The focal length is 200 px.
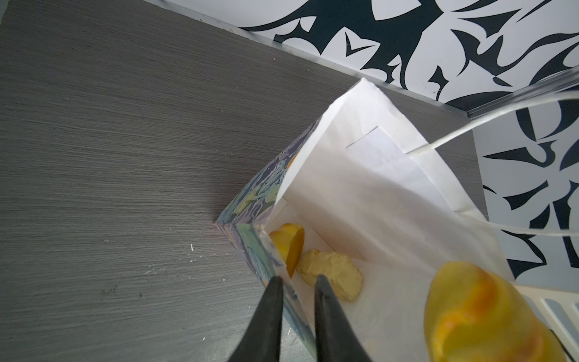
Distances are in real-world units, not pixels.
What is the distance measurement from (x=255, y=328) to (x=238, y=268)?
0.27 m

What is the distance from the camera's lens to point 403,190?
0.561ft

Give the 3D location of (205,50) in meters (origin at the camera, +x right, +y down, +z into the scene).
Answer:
(-0.154, -0.208, 0.357)

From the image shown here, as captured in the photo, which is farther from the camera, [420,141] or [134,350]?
[134,350]

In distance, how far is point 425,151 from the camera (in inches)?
5.60

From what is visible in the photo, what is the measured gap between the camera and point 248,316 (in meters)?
0.31

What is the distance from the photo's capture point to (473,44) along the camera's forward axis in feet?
1.44

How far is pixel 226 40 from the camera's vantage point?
0.38 metres

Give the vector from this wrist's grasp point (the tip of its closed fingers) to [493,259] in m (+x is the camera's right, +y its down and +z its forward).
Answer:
(0.153, 0.009, 0.057)

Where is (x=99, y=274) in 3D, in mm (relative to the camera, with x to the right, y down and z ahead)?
(-237, 113, 247)

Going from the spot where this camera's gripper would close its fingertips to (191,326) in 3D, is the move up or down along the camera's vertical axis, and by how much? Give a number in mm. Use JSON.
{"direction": "down", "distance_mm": 142}

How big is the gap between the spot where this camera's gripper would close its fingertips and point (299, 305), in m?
0.009

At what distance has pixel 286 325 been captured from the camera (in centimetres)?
33.1

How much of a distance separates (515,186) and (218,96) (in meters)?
0.86

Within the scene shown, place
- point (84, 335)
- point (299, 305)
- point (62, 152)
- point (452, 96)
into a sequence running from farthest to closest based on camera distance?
point (452, 96), point (62, 152), point (84, 335), point (299, 305)

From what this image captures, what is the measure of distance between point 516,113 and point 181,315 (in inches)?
37.74

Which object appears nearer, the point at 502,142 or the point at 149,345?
the point at 149,345

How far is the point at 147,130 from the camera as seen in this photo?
0.30 m

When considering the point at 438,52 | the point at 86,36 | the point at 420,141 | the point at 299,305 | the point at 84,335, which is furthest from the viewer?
the point at 438,52

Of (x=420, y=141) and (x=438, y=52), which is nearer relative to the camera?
(x=420, y=141)

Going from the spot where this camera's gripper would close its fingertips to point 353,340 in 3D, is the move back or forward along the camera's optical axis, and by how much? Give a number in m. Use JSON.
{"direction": "back", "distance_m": 0.035}

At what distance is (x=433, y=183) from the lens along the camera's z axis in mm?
152

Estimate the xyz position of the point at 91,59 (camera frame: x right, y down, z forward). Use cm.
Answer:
(-28.4, -15.4, 28.5)

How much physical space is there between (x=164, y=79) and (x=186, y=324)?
0.34 metres

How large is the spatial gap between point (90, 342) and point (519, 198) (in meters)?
0.99

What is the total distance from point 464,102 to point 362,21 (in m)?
0.49

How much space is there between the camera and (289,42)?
1.399 ft
